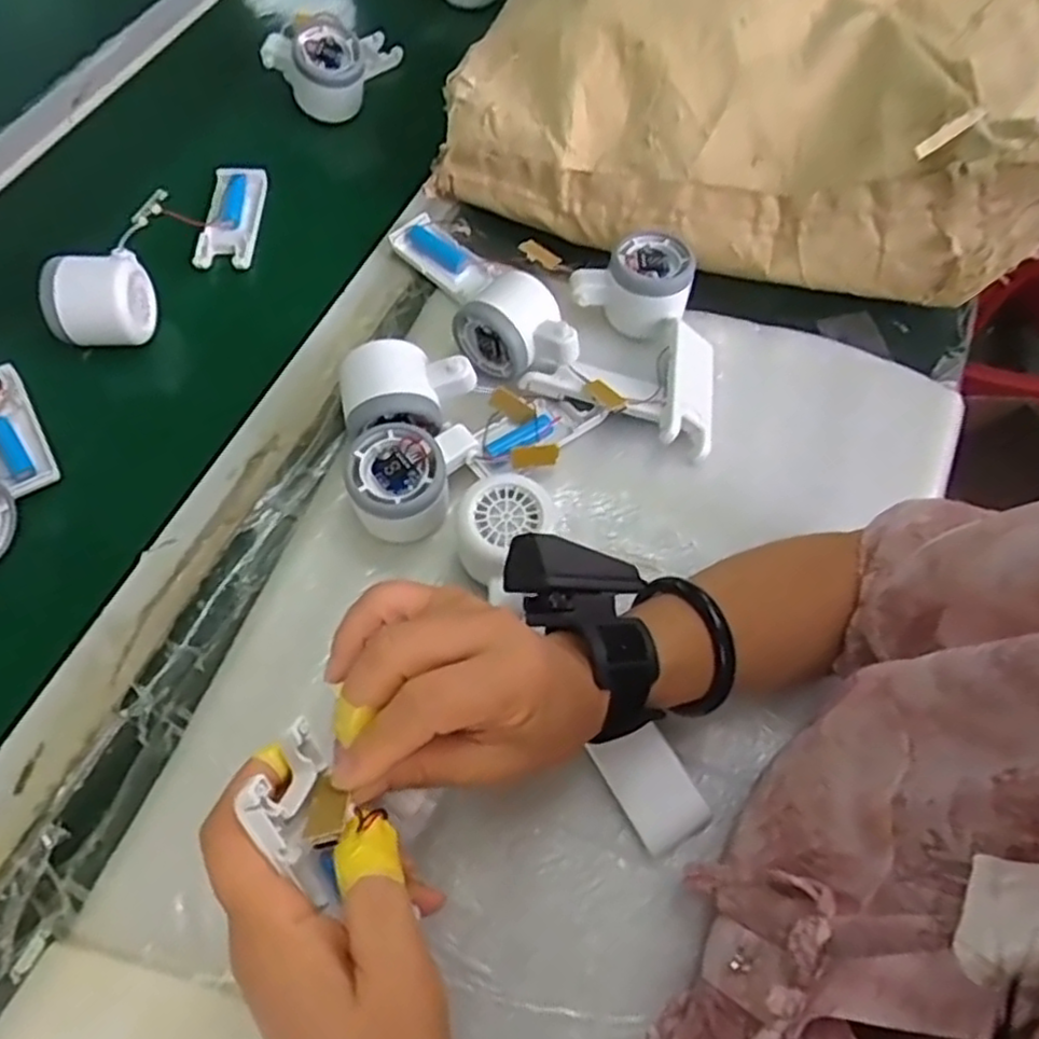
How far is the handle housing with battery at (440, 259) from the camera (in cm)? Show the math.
Opposite edges: (404, 224), (484, 288)
Physical span ≈ 7.8 cm
Span in the image = √((484 - 404)² + (288 - 224)²) = 102 px
Focal length ≈ 750 px
Depth = focal length × physical span / span in the image = 750 × 7.8 / 102 = 57.4 cm
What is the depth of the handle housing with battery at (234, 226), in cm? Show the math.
Opposite edges: (228, 168), (205, 270)
Physical span ≈ 8.3 cm
Span in the image = √((228 - 205)² + (270 - 168)²) = 105 px
Depth = focal length × physical span / span in the image = 750 × 8.3 / 105 = 59.3 cm
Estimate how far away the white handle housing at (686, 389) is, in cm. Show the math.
Opposite edges: (699, 334), (695, 459)
Physical span ≈ 8.6 cm
Span in the image = √((699 - 695)² + (459 - 334)²) = 125 px
Depth = focal length × physical span / span in the image = 750 × 8.6 / 125 = 51.6 cm
